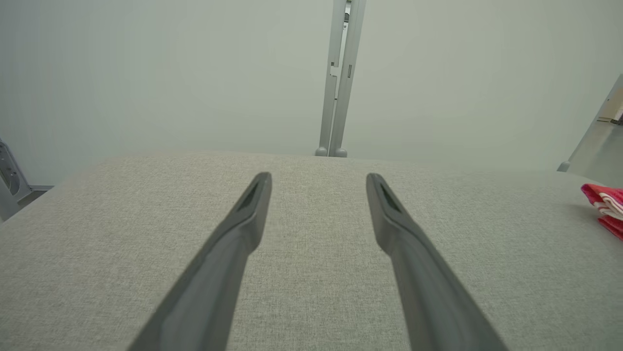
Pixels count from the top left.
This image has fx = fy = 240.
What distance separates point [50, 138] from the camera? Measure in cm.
68.7
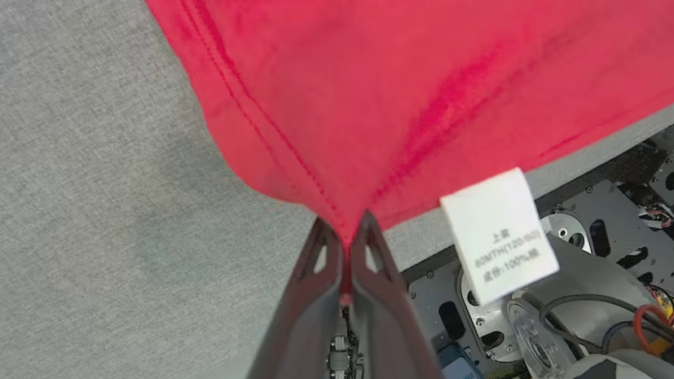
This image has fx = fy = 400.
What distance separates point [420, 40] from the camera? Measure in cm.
18.3
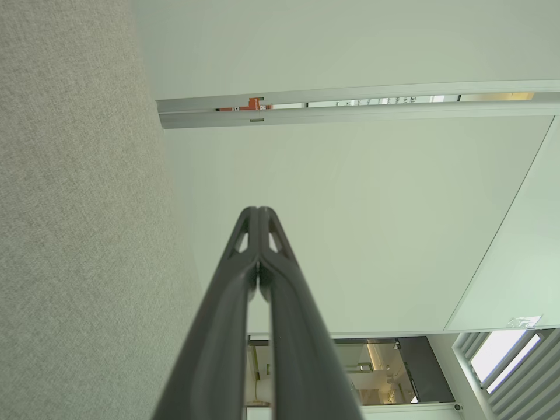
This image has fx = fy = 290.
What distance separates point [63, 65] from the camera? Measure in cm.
17.6
